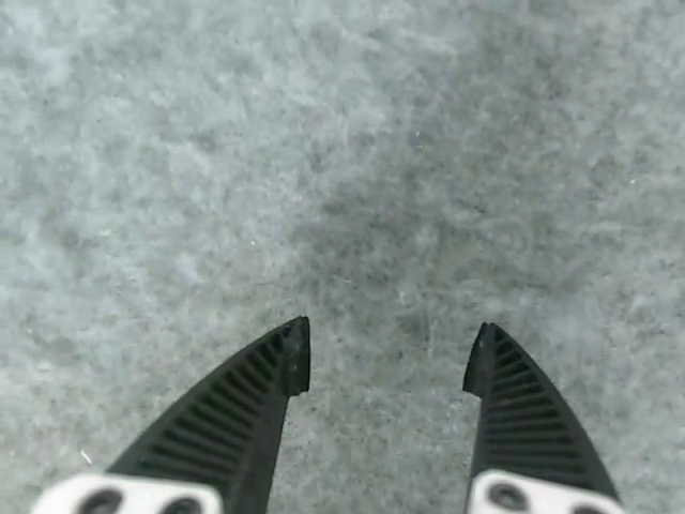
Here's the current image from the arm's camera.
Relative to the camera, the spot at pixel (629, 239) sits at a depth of 14 cm.
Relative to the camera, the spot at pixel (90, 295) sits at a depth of 14 cm.
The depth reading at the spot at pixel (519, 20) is 13 cm.
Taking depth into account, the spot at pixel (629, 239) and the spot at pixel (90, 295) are 16 cm apart.
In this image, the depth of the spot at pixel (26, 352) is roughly 14 cm.
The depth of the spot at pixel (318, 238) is 14 cm.
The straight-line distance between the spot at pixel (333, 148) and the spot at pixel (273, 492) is 10 cm.
